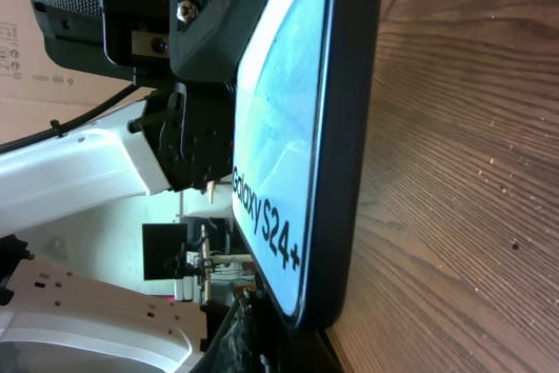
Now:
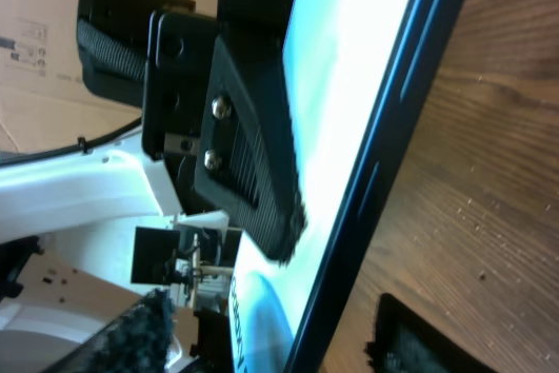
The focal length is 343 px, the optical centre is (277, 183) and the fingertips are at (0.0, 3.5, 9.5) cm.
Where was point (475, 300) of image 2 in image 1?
[508, 272]
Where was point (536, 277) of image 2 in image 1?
out of view
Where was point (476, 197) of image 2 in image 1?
[500, 155]
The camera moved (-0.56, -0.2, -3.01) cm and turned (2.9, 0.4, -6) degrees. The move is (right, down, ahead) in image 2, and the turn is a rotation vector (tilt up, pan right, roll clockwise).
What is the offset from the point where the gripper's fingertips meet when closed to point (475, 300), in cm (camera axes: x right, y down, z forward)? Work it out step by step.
Match in image 1: (508, 272)
Lens distortion: small
Without the rotation = (508, 272) rotated by (-2.9, -0.4, 6) degrees = (497, 314)
Parallax in x = 497 - 475 = 22 px
Pixels from centre = 497 - 277 = 220 px
Depth = (focal length * move right - pixels from centre * move ahead) / parallax = (343 * (-0.56) - 220 * (-3.01)) / 22 = (-192.08 - (-662.2)) / 22 = 470.12 / 22 = 21.4 cm
Right of the camera ≈ 12.5 cm
Down from the camera ≈ 7.4 cm
Offset = (right, down, depth) - fingertips = (12.5, 7.4, 21.4) - (0.0, 3.5, 9.5) = (12.5, 3.9, 11.9) cm
Between the fingers? no
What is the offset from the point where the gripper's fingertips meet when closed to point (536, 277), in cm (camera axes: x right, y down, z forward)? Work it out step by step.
Match in image 1: out of view, so can't triangulate
Estimated depth ≈ 18.3 cm
Right of the camera ≈ 14.0 cm
Down from the camera ≈ 5.1 cm
Offset = (right, down, depth) - fingertips = (14.0, 5.1, 18.3) - (0.0, 3.5, 9.5) = (14.0, 1.6, 8.8) cm
Between the fingers? no
